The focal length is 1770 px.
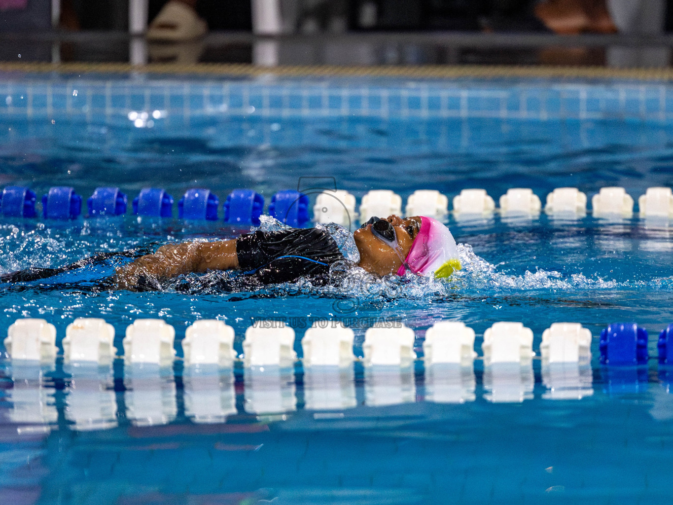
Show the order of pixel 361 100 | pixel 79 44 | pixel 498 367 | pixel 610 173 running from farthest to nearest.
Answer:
pixel 79 44, pixel 361 100, pixel 610 173, pixel 498 367

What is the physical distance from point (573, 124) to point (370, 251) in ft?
24.4

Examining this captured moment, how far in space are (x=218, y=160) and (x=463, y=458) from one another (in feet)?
25.1

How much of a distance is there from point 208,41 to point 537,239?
34.0ft

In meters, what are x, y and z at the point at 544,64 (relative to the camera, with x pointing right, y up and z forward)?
(1.85, 1.68, 15.75)

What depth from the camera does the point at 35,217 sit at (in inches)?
382

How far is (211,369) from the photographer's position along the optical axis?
5834 mm

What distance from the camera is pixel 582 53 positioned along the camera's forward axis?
17.1 m

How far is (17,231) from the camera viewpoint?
9.12 meters

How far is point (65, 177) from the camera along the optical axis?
37.0 feet

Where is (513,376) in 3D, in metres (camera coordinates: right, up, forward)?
(0.58, -0.40, 5.76)

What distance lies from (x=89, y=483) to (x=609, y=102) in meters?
10.2

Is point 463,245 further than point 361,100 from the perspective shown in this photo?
No

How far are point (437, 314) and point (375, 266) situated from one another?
34 centimetres

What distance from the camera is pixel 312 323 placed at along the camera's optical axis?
6636mm

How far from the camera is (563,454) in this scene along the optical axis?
15.7 feet

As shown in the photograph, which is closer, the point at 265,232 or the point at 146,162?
the point at 265,232

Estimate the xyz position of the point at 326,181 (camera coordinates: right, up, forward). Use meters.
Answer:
(-0.07, 0.45, 11.27)

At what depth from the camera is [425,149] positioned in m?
13.0

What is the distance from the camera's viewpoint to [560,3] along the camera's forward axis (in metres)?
18.8

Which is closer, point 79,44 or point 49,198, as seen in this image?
point 49,198

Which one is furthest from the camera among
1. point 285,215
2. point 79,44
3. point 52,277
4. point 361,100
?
point 79,44

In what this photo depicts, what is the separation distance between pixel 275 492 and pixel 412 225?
2.76 metres
